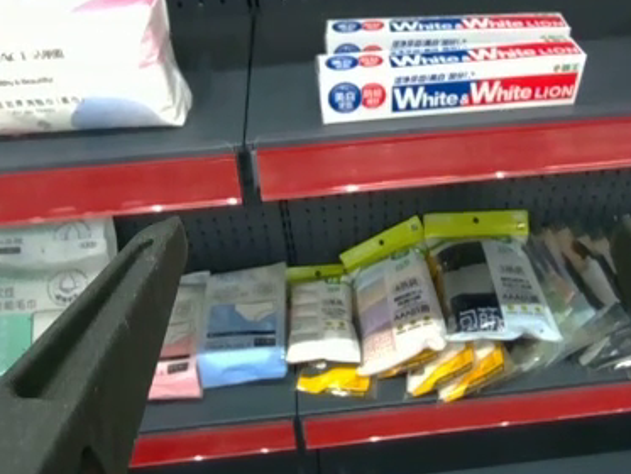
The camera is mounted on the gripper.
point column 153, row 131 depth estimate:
477 millimetres
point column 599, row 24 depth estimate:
582 millimetres
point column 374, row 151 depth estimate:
442 millimetres
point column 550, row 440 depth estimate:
1057 millimetres
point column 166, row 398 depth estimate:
758 millimetres
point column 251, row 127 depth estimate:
466 millimetres
